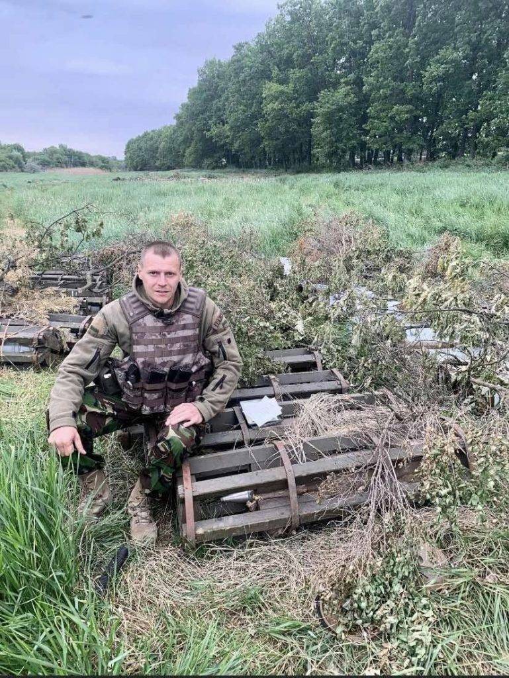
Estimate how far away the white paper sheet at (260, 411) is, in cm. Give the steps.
Edge pixels: (243, 415), (281, 407)
Real size ~ 28.2 cm
Apparent size = sqrt((281 - 243)**2 + (415 - 407)**2) = 39 px
Focal length ~ 420 px
Distance from the camera = focal length * real size / apparent size = 420 * 28.2 / 39 = 303.7 cm
